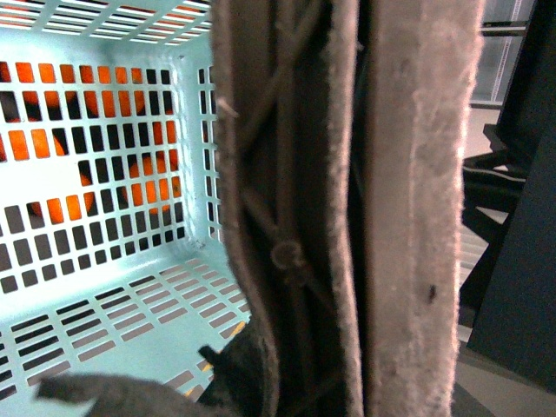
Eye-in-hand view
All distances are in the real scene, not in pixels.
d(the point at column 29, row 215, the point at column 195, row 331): 15.8 cm
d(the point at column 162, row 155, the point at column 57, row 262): 12.9 cm
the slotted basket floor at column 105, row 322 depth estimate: 27.3 cm
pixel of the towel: no towel in this image
